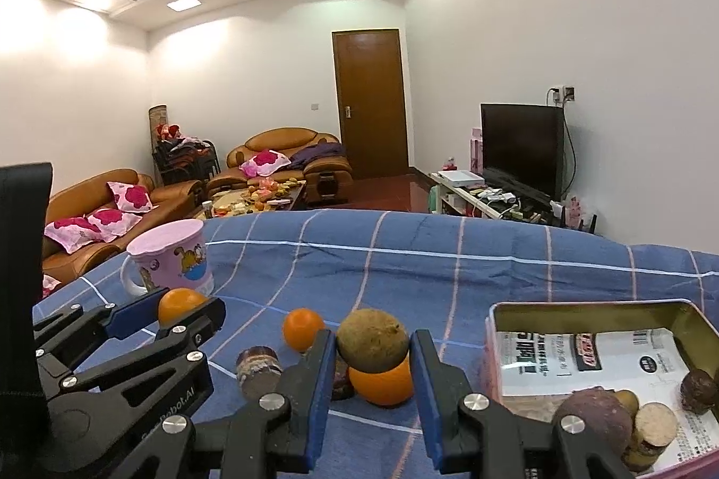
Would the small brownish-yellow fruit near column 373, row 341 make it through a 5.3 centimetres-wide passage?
Yes
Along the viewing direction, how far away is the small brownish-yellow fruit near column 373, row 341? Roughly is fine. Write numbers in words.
Eleven centimetres
